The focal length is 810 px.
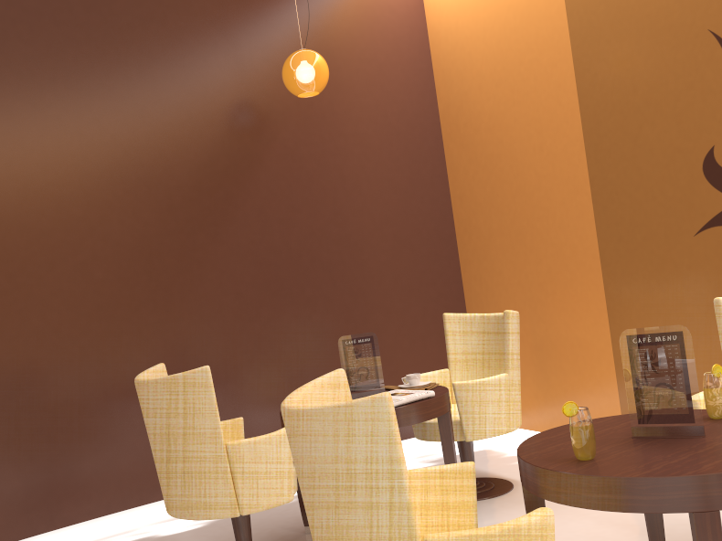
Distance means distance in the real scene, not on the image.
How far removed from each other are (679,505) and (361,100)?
4.39 m

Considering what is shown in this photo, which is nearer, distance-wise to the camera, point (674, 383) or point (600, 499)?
point (600, 499)

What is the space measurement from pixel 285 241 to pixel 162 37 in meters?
1.56

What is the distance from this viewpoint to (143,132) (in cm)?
515

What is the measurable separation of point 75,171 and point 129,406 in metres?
1.47

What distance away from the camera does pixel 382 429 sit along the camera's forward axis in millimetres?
1799

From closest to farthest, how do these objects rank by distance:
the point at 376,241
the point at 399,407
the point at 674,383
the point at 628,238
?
the point at 674,383
the point at 399,407
the point at 628,238
the point at 376,241

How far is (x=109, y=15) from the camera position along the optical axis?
5.10 metres

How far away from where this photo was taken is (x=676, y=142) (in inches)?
167

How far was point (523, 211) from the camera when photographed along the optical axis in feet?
17.9

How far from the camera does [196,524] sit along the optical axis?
4700 mm

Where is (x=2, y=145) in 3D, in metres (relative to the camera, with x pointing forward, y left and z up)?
(4.64, 2.08, 0.72)

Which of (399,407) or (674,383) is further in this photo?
(399,407)

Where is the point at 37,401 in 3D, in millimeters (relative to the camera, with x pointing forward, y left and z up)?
(4605, 1879, -760)

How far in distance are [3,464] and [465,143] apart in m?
3.74

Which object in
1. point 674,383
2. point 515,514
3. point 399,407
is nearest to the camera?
point 674,383

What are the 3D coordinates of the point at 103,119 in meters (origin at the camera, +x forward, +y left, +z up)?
(5.02, 1.60, 0.94)

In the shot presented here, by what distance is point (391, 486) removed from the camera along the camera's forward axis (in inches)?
71.4

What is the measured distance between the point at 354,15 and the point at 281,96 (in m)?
0.88

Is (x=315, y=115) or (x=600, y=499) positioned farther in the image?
(x=315, y=115)

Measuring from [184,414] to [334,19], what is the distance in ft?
11.6

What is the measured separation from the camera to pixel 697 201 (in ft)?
13.7

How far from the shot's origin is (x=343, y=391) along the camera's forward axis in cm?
244
